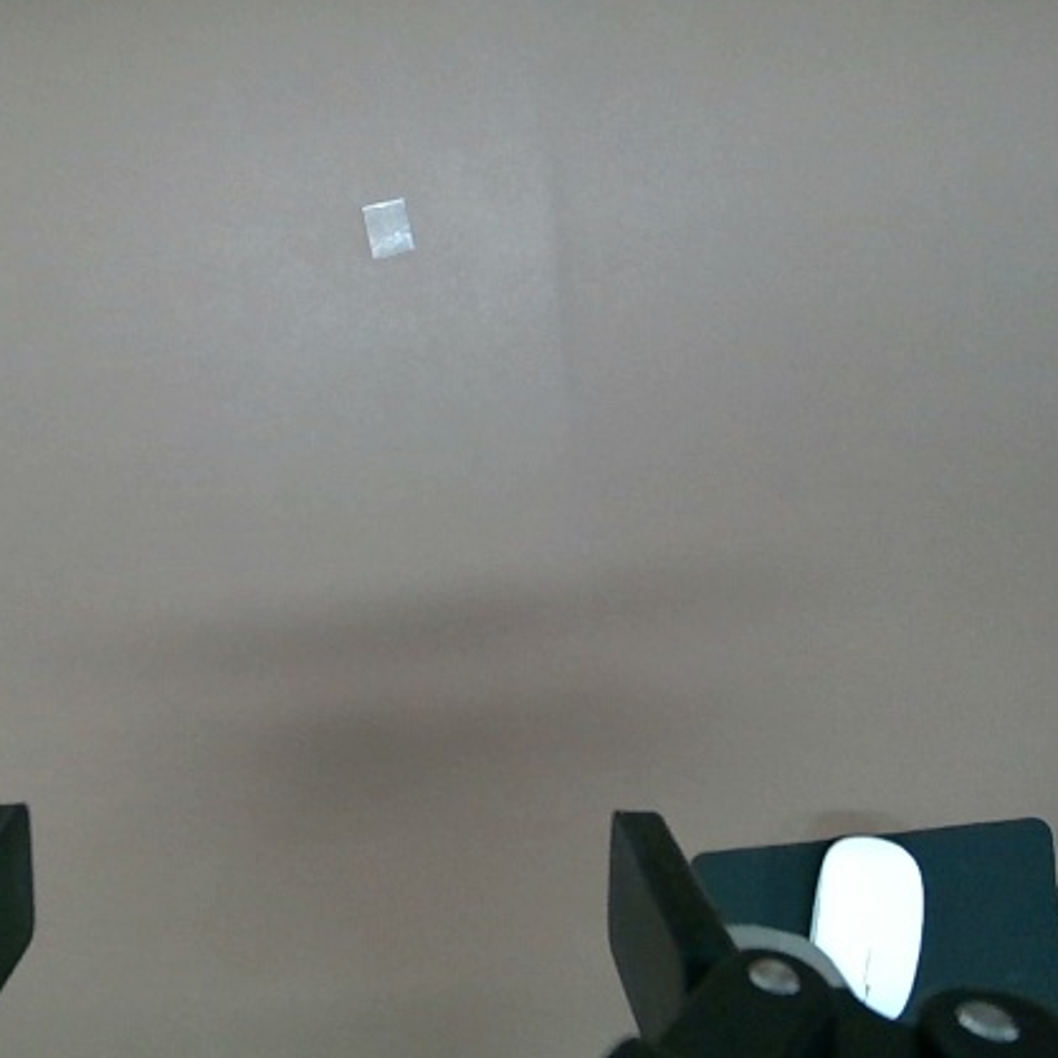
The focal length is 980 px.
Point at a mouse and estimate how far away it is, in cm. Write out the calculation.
Position in the image: (869, 887)
Edges: (812, 916), (922, 934)
Span in pixels = √((922 - 812)² + (934 - 916)²) = 111 px
Physical span ≈ 6.0 cm
Distance from the camera = focal length × physical span / span in pixels = 980 × 6.0 / 111 = 53.0 cm
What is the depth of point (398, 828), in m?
0.57
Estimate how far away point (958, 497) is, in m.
0.55
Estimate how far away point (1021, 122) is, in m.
0.53
